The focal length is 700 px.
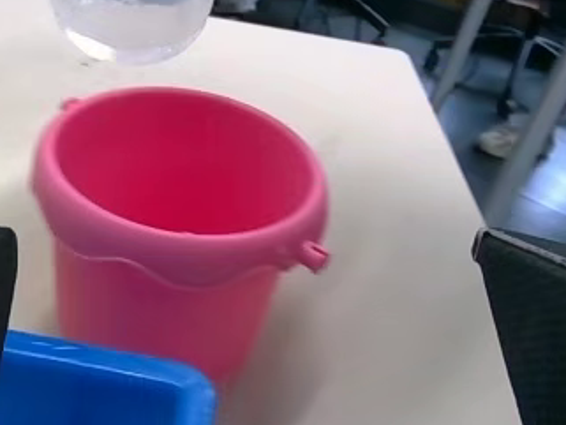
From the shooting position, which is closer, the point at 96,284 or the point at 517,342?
the point at 517,342

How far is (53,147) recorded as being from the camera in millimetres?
240

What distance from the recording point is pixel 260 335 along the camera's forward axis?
308 mm

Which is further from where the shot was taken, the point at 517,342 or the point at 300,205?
the point at 300,205

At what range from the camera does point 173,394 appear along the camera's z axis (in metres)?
0.18

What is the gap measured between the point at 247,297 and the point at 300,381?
0.227 ft

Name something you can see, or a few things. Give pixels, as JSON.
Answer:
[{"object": "pink bucket", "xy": [182, 221]}]

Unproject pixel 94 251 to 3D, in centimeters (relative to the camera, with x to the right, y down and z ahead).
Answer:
(-6.0, 1.3, 21.6)

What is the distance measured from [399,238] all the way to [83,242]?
8.56 inches

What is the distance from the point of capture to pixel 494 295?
0.314 ft

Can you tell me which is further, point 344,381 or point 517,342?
point 344,381

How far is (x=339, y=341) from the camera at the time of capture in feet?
1.04

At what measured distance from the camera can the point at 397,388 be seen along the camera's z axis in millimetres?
302

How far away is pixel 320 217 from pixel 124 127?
96 millimetres

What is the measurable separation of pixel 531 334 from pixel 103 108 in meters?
0.22

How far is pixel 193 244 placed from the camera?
21.2 centimetres

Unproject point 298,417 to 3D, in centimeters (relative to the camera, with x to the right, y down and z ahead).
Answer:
(0.6, 8.2, 27.8)

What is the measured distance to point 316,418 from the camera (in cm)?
27.9
